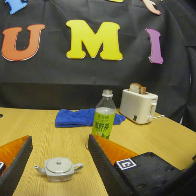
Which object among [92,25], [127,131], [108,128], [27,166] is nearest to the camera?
[27,166]

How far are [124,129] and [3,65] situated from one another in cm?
78.3

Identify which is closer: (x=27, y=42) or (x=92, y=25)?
(x=27, y=42)

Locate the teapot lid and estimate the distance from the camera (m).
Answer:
(59, 165), 0.165 m

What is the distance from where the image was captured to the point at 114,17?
59.5cm

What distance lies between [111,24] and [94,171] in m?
0.833

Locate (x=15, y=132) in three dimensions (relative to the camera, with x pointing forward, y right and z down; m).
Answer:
(0.321, -0.295, 0.159)

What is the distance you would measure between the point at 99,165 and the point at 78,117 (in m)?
0.421

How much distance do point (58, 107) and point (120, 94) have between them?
1.279ft

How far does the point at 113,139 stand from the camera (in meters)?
0.391

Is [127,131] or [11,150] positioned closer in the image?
[11,150]

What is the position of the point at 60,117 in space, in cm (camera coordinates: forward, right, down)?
(48.8, -16.5, 10.0)

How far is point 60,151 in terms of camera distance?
0.290 meters

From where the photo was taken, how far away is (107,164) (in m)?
0.088

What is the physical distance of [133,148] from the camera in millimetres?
339

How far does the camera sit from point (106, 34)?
60.2cm

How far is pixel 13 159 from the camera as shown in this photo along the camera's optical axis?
0.069 m

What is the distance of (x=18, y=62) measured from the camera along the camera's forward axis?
0.509m
